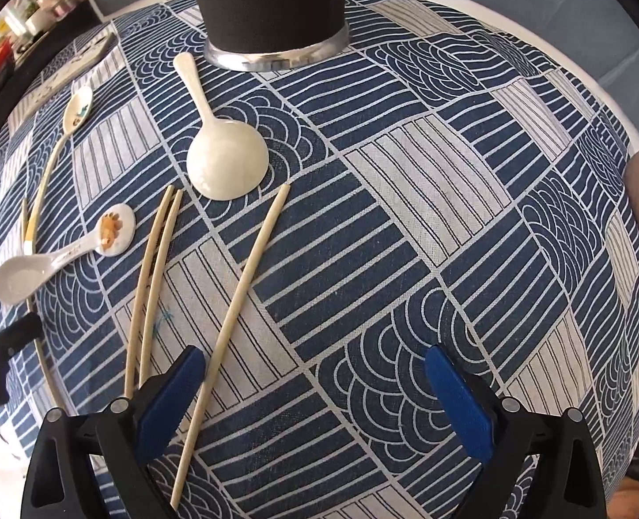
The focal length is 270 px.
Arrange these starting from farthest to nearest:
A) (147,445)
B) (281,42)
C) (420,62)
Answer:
(420,62) > (281,42) > (147,445)

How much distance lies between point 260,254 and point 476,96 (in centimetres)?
18.6

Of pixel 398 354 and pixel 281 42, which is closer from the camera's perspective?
pixel 398 354

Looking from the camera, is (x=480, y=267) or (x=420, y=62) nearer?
(x=480, y=267)

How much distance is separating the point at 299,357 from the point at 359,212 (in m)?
0.071

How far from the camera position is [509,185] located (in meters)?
0.132

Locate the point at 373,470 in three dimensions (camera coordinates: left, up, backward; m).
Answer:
(-0.027, -0.100, -0.099)

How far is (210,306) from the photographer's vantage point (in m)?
0.115

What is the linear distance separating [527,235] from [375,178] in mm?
99

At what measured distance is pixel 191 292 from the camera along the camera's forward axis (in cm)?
11.6

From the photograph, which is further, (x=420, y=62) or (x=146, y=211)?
(x=420, y=62)

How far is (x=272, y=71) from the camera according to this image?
0.149 m

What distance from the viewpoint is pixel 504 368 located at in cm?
11.0

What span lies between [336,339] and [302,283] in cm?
2.8

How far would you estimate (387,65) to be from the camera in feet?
0.494

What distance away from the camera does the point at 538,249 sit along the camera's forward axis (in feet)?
0.407

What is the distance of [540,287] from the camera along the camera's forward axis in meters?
0.119

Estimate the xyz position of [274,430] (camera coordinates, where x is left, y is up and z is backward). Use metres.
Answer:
(0.020, -0.076, -0.103)

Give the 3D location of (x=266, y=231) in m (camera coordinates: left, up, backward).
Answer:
(0.024, 0.013, -0.122)

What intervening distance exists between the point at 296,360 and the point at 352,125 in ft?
0.408

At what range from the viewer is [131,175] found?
0.131 meters

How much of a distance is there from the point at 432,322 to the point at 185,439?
13.3cm

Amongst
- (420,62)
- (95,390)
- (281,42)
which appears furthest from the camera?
(420,62)
